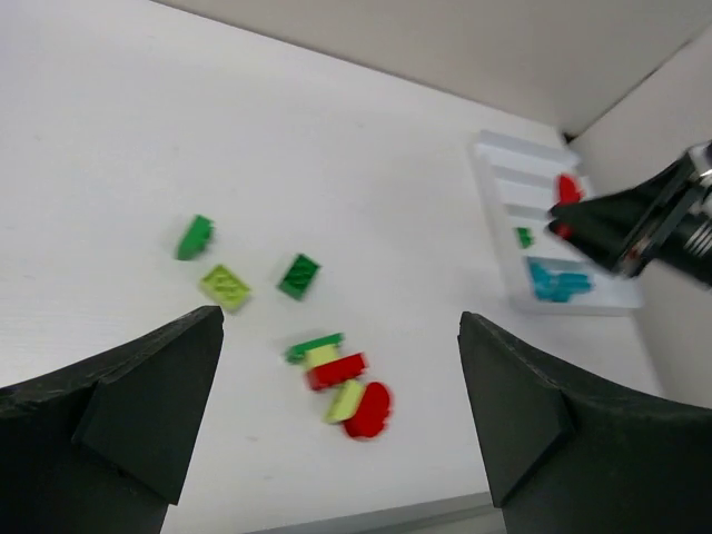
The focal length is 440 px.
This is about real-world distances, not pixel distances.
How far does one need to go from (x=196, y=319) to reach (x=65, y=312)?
371mm

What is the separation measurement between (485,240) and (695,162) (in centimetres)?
34.6

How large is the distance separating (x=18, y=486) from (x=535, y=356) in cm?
9.9

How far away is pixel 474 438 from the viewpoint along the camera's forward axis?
55.2 cm

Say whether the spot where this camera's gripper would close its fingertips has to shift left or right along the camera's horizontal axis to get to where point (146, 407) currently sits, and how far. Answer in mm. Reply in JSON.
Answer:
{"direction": "left", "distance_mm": 41}

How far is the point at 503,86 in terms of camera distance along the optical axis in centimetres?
85.9

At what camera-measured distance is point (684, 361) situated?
0.76m

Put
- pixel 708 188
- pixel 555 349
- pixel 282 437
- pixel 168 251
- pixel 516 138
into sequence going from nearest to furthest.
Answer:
pixel 708 188 → pixel 282 437 → pixel 168 251 → pixel 555 349 → pixel 516 138

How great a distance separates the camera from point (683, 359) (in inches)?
29.93

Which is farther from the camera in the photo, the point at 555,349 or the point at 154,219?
the point at 555,349

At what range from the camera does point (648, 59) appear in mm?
821

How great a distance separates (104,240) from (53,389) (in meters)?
0.44

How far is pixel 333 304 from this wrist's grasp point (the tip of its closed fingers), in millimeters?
399

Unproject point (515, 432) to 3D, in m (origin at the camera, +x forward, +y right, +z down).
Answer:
(0.097, 0.036, 0.036)

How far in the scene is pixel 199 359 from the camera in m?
0.13

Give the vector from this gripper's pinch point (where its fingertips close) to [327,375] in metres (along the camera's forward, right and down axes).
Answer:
(0.320, -0.024, 0.096)

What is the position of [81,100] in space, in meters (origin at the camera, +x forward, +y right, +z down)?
(0.517, -0.328, -0.204)

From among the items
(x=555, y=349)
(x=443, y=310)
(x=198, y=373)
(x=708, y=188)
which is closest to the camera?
(x=198, y=373)

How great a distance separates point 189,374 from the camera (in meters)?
0.12

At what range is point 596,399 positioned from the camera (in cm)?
7.3

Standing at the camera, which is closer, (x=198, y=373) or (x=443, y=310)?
(x=198, y=373)

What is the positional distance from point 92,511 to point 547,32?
2.960ft

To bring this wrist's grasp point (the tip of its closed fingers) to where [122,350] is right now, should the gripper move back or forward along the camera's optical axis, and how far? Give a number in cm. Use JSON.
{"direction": "back", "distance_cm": 4.7}

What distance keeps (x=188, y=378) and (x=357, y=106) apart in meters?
0.68

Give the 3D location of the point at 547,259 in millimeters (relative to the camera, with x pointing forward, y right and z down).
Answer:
(734, 323, -19)

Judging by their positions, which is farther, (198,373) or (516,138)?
(516,138)

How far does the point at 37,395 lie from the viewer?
7.3 centimetres
